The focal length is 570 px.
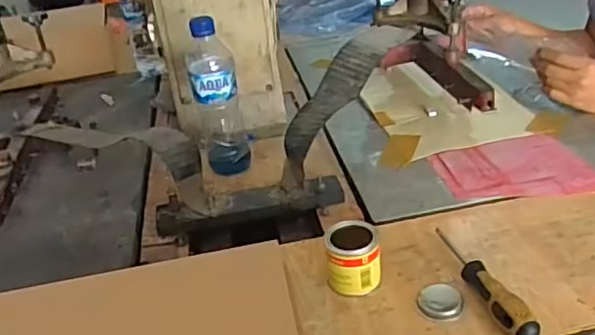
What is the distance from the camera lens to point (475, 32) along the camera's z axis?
1.20 meters

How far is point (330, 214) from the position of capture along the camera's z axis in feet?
2.38

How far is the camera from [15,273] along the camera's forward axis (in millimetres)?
683

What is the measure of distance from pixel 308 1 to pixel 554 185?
104.5 centimetres

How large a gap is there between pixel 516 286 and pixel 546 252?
64 millimetres

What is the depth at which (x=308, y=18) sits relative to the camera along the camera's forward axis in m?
1.47

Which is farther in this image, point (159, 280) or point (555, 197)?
point (555, 197)

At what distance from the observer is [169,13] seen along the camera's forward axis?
86.6cm

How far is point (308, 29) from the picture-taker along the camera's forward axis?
1426 millimetres

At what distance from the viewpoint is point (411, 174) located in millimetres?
787

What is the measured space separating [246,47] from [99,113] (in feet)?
1.23

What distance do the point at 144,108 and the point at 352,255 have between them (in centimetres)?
66.4

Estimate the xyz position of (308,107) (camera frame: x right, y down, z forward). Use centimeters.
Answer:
(1.5, -8.2, 79.2)

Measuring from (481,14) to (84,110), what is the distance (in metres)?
0.82

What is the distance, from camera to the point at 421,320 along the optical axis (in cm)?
55.0

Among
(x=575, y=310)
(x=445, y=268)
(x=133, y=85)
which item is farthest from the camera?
(x=133, y=85)

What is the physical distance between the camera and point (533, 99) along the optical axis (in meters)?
0.93

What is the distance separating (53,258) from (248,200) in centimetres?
24.5

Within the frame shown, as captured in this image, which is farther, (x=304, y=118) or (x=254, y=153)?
(x=254, y=153)

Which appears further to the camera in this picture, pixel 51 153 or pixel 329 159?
pixel 51 153

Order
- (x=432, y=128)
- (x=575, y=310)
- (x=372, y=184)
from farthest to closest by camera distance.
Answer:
(x=432, y=128) > (x=372, y=184) > (x=575, y=310)

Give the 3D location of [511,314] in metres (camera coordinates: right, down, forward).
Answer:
(0.192, 0.132, 0.505)

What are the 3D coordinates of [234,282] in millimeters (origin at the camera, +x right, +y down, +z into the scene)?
(-61, 112, 556)
